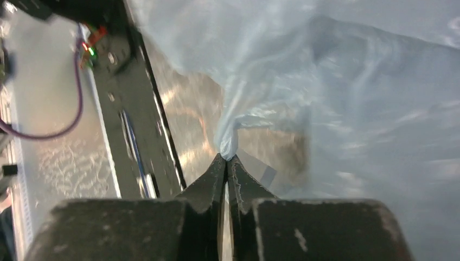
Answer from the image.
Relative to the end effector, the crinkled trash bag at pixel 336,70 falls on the right.
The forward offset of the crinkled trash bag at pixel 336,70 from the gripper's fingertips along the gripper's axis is 7.0 centimetres.
